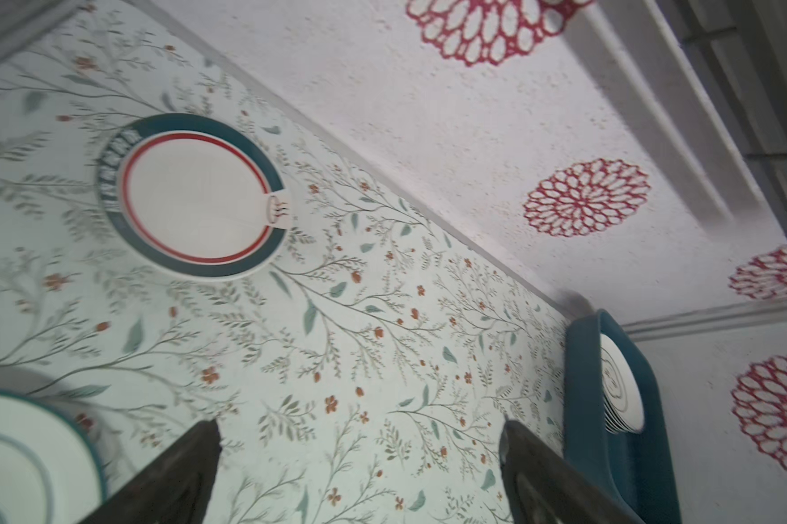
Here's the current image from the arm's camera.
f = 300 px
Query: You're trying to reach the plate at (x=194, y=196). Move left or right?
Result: left
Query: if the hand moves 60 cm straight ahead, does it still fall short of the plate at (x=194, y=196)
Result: No.
